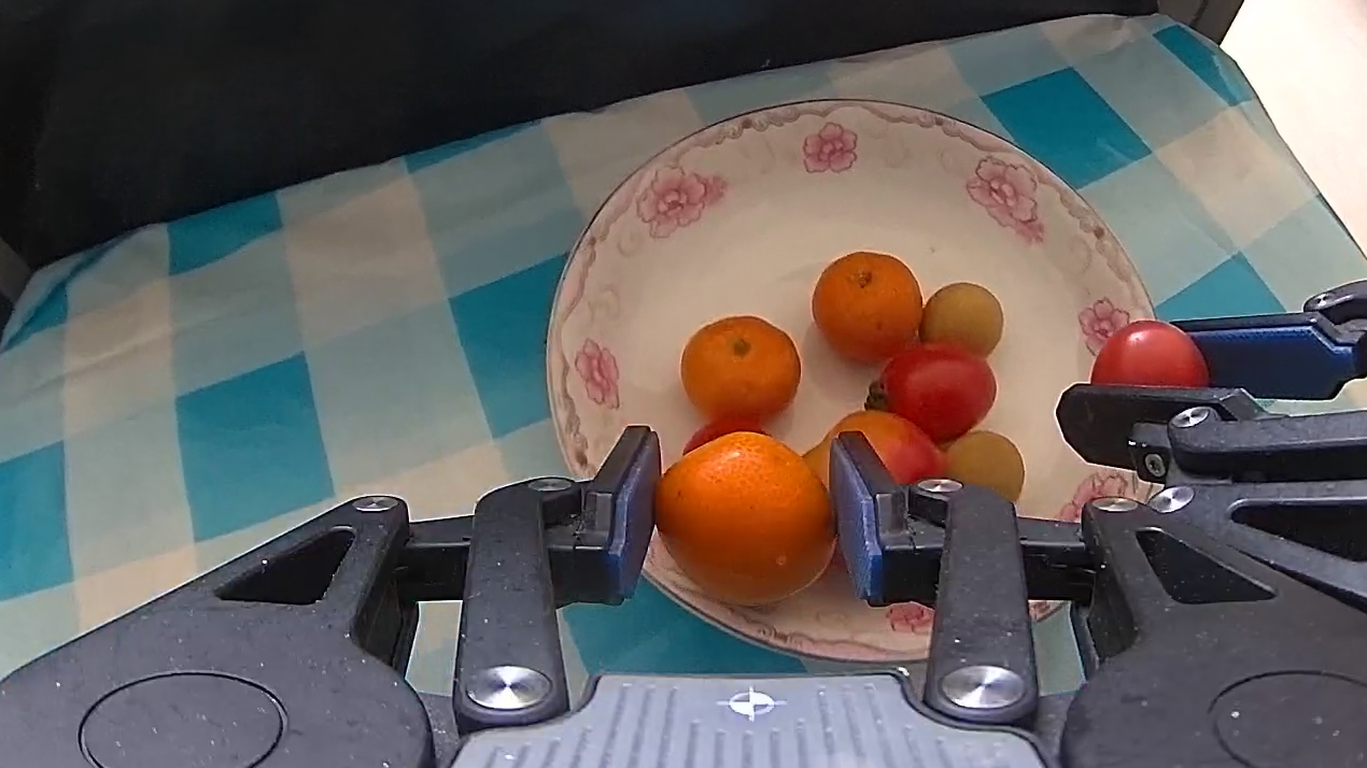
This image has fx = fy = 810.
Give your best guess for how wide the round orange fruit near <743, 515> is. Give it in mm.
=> 28 millimeters.
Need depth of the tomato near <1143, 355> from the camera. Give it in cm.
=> 15.9 centimeters.
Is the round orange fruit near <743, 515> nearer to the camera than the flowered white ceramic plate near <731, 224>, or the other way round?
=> The round orange fruit.
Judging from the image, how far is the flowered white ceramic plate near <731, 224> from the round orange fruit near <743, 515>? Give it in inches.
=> 5.9 inches.
